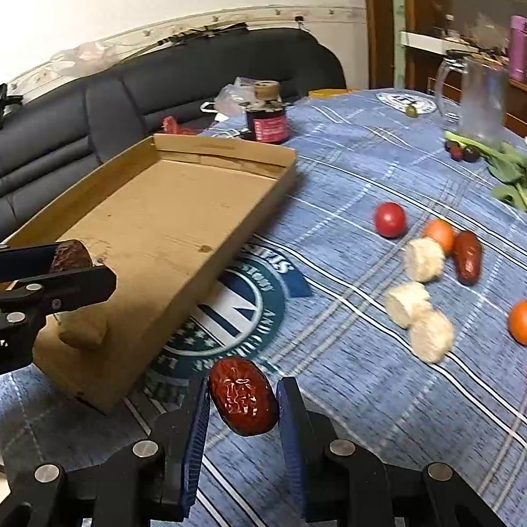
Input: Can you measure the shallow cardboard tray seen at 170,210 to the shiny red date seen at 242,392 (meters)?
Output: 0.25 m.
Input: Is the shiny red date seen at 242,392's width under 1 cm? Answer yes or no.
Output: No.
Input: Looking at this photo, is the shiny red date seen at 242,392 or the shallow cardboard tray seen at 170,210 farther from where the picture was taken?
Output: The shallow cardboard tray.
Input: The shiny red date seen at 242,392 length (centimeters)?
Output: 3 cm.
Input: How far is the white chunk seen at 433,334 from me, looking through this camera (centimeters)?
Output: 17 cm.
